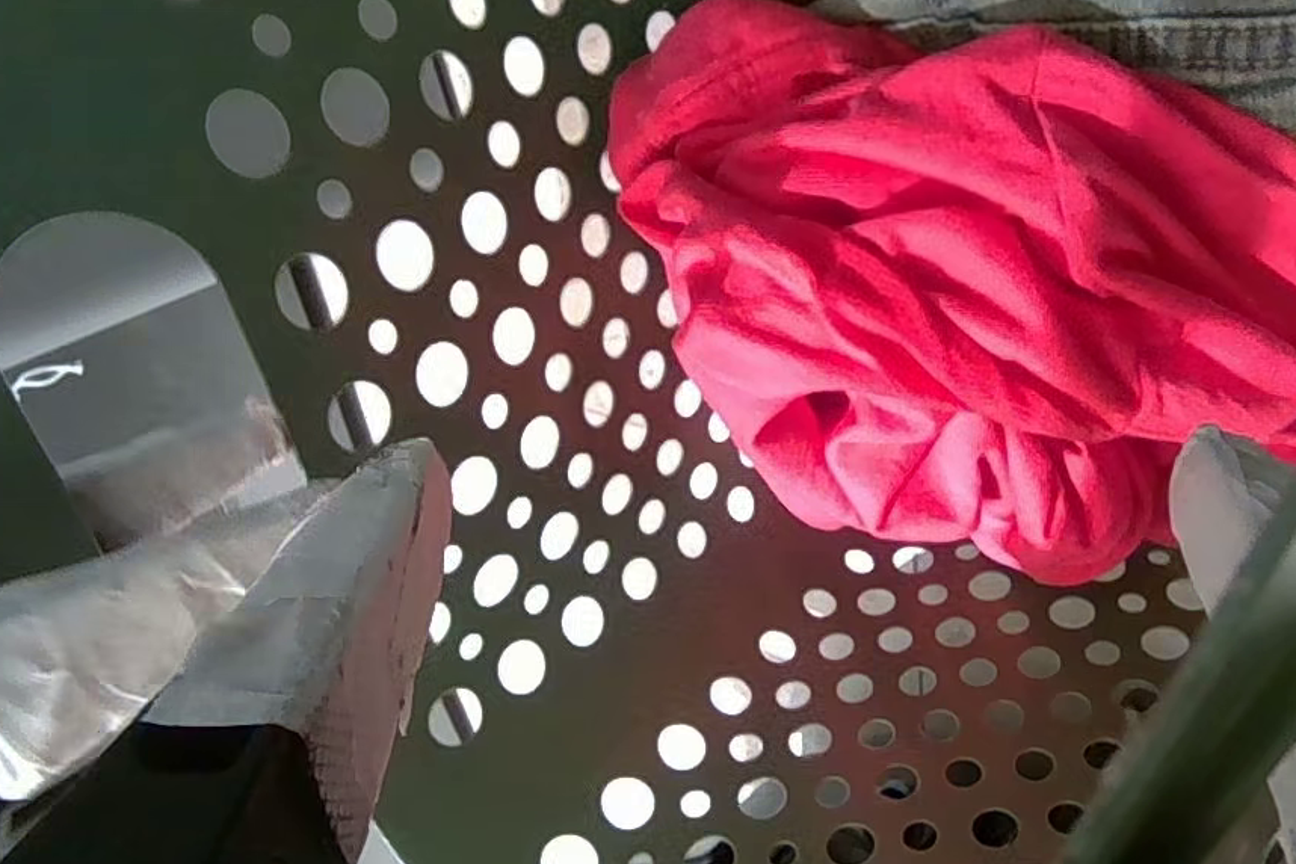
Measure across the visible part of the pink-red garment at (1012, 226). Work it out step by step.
Physical size ~ 15.4 cm
Edges: (937, 541), (1058, 36)
Apparent size = sqrt((1058 - 937)**2 + (541 - 36)**2) = 519 px
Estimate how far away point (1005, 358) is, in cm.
25.6
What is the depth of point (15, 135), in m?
0.208
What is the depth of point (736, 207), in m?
0.265
